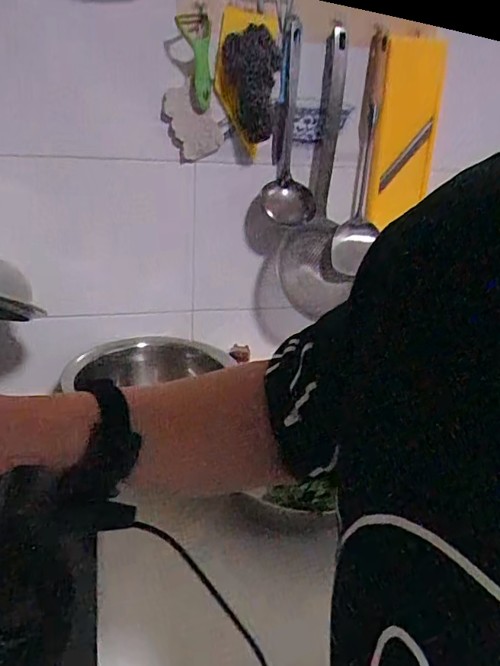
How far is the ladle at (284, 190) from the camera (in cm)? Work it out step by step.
Edges: (289, 16), (305, 222)
True span ~ 32.8 cm
Apparent span = sqrt((305 - 289)**2 + (222 - 16)**2) = 207 px
Focal length ~ 530 px
Depth = focal length * true span / apparent span = 530 * 32.8 / 207 = 84.0 cm
